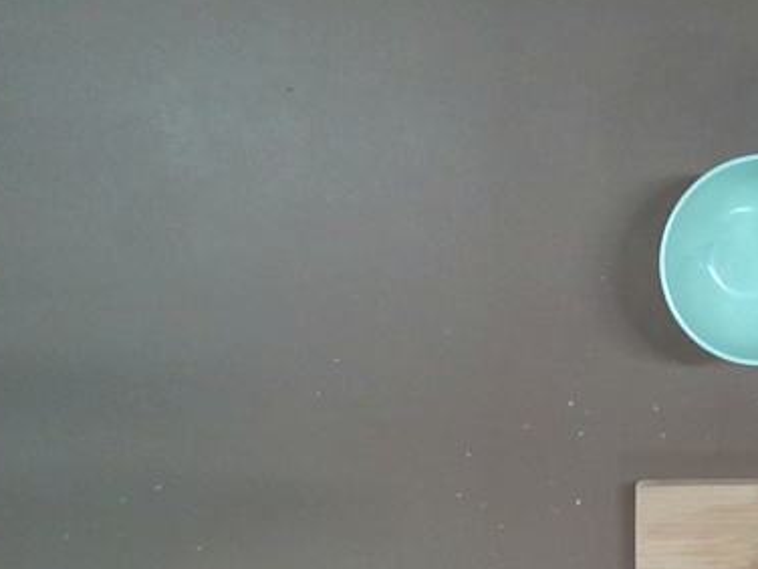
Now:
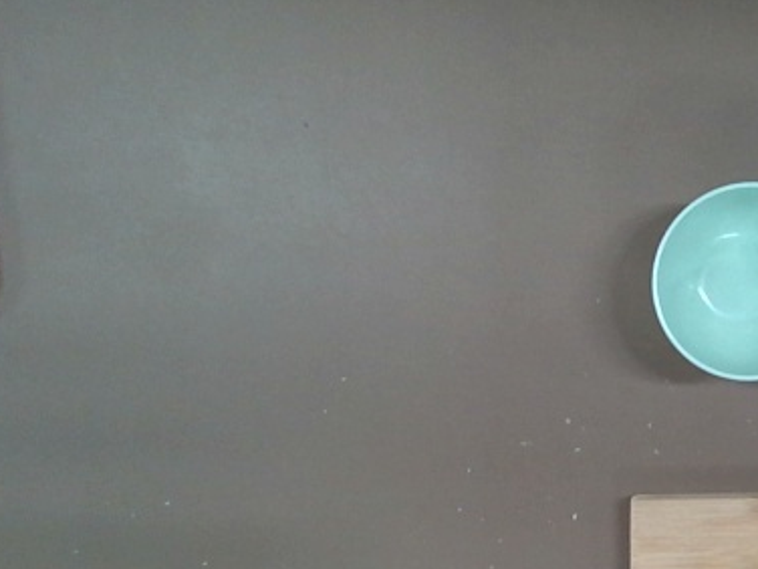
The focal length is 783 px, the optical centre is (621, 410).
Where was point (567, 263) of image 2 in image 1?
[570, 238]
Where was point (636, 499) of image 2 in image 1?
[641, 485]
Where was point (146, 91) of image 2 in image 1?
[118, 53]
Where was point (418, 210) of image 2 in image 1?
[411, 182]
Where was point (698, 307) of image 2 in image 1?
[708, 286]
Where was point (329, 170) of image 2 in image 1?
[316, 139]
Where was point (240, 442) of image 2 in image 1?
[232, 426]
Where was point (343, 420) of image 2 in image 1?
[337, 403]
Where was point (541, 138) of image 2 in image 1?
[541, 103]
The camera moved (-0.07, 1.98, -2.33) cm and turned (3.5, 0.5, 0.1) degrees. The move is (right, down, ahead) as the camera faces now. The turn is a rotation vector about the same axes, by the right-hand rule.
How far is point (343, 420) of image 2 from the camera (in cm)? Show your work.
Same point in image 1: (337, 403)
Lens distortion: small
Corrected for the turn = (337, 403) rotated by (-3.5, -0.5, -0.1) degrees = (329, 451)
Shift in y = 451 - 420 = 31 px
Pixels from centre = 451 - 410 = 41 px
Depth = (focal length * move down - pixels from centre * move ahead) / shift = (783 * 1.98 - 41 * (-2.33)) / 31 = (1550.34 - (-95.53)) / 31 = 1645.87 / 31 = 53.1 cm
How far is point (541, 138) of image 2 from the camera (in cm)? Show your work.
Same point in image 1: (541, 103)
Lens distortion: small
Corrected for the turn = (541, 103) rotated by (-3.5, -0.5, -0.1) degrees = (535, 157)
Shift in y = 157 - 138 = 19 px
Pixels from centre = 157 - 410 = -253 px
Depth = (focal length * move down - pixels from centre * move ahead) / shift = (783 * 1.98 - (-253) * (-2.33)) / 19 = (1550.34 - 589.49) / 19 = 960.85 / 19 = 50.6 cm
